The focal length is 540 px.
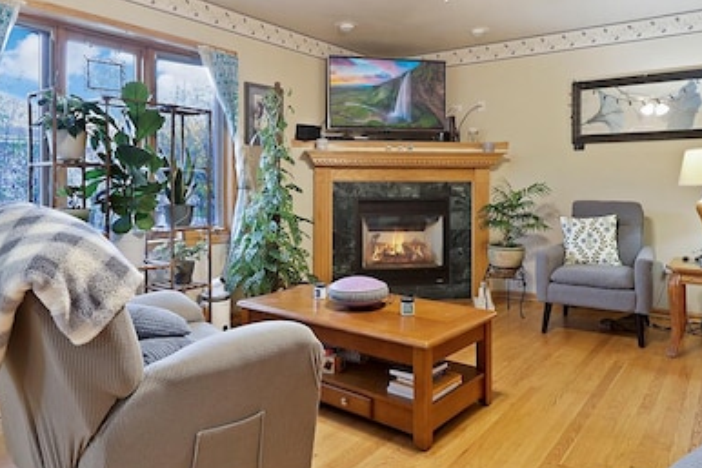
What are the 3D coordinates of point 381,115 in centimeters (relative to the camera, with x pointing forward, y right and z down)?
(486, 28, -110)

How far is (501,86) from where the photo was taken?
16.2ft

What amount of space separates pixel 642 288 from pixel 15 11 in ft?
13.4

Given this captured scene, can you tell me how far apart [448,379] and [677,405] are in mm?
1197

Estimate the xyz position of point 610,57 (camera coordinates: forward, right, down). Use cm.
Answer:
(435, 217, -148)

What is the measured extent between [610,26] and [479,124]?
1.39 metres

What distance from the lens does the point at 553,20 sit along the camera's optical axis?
4.23 meters

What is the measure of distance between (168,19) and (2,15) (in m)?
1.10

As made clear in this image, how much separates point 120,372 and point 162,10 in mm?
2921

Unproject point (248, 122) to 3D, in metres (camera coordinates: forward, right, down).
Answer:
(4.24, -0.82, -0.90)

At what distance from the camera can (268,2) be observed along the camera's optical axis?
3.83m

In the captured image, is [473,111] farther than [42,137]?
Yes

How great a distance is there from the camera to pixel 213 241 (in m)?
4.11

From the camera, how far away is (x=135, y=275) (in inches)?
55.5

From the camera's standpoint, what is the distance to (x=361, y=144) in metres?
4.79

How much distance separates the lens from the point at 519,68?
482 centimetres

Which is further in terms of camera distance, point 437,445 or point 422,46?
point 422,46

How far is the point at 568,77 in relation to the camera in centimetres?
457

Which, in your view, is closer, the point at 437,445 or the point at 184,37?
the point at 437,445

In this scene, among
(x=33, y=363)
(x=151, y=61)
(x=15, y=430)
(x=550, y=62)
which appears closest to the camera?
(x=33, y=363)

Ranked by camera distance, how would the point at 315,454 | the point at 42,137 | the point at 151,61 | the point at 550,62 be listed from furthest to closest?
the point at 550,62
the point at 151,61
the point at 42,137
the point at 315,454

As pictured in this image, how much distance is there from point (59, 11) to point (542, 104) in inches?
151

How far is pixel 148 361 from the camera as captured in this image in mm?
1876
